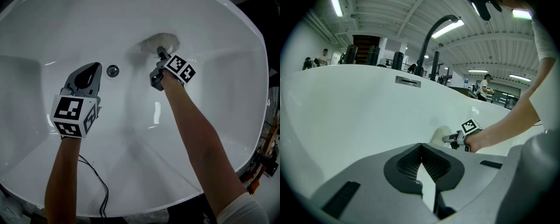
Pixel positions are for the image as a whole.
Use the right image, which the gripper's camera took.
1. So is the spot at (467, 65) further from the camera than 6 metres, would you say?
No
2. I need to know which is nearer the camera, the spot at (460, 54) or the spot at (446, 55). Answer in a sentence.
Looking at the spot at (460, 54) and the spot at (446, 55), the camera sits closer to the spot at (460, 54).
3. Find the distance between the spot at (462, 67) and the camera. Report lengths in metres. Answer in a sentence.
Looking through the camera, the spot at (462, 67) is about 3.36 metres away.
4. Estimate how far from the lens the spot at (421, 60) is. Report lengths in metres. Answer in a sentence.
The camera is separated from the spot at (421, 60) by 0.26 metres.
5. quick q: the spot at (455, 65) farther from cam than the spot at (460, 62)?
Yes
